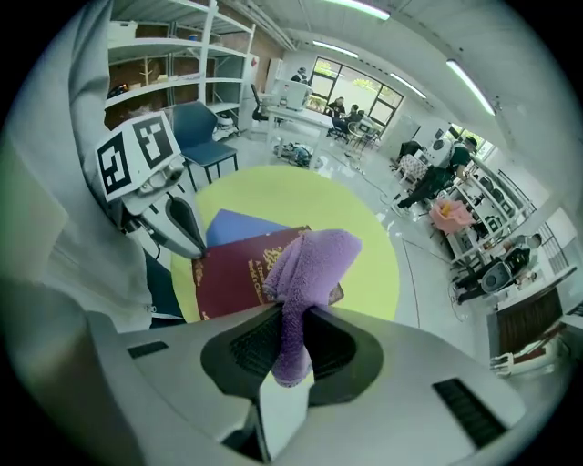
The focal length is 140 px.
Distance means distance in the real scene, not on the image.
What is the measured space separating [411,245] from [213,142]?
114.74 inches

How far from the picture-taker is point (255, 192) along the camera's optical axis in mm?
380

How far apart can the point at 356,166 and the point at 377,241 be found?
3.192 meters

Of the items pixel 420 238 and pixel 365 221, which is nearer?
pixel 365 221

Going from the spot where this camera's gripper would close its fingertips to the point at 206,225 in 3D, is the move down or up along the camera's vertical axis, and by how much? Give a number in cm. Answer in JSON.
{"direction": "up", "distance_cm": 7.7}

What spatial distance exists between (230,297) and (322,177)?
1.691 ft

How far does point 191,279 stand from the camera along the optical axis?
0.723ft

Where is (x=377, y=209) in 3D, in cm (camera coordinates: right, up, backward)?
(135.0, 42.1, -203.6)

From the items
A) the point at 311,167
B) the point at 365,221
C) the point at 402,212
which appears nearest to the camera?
the point at 365,221

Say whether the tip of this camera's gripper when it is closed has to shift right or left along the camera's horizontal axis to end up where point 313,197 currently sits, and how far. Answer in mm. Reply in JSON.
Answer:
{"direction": "right", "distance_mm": 67}

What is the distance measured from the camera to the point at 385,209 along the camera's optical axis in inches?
83.41

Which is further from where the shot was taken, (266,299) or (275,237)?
(275,237)

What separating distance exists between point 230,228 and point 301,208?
0.203 m

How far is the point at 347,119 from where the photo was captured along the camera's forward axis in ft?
10.356

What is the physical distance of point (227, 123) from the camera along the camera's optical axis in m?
1.856

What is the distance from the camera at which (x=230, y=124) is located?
193.3 cm

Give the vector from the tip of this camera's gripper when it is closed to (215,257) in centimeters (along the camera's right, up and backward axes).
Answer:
(-12.4, 1.7, -9.8)

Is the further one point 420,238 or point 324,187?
point 420,238

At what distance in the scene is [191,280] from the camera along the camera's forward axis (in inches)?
8.64

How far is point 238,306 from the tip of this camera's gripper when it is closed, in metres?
0.115

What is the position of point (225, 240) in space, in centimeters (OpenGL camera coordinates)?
(-14.8, -1.1, -27.1)

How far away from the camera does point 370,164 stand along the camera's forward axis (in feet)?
10.773

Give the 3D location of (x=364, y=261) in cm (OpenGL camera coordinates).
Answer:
(18.8, -7.1, -34.4)

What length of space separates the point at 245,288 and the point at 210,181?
47.69 inches

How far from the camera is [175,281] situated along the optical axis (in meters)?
0.209

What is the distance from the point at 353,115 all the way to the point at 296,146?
8.361 ft

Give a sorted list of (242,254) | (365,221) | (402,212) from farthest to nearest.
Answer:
(402,212), (365,221), (242,254)
